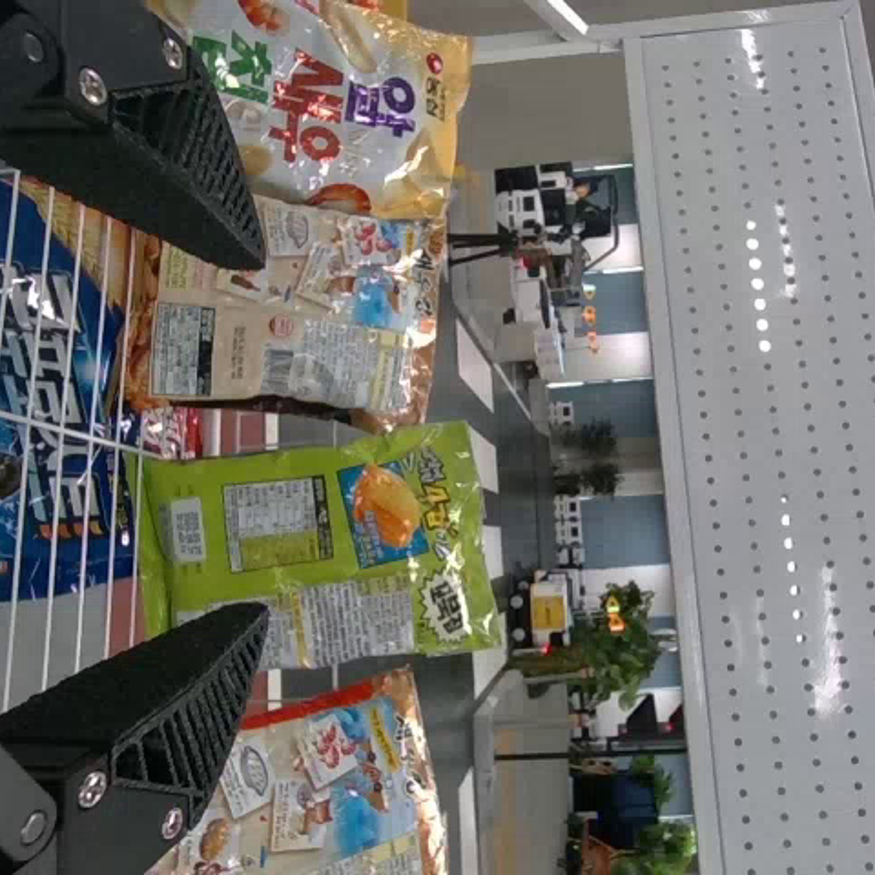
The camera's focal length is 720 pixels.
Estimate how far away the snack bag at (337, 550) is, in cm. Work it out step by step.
True size ~ 22.5 cm
Opposite edges: (142, 575), (480, 533)
Size in the image = sqrt((480 - 142)**2 + (575 - 533)**2) = 341 px
Distance = focal length * true size / size in the image = 720 * 22.5 / 341 = 47.5 cm
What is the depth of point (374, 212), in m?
0.539
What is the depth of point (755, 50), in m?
0.570
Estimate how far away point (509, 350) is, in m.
7.293
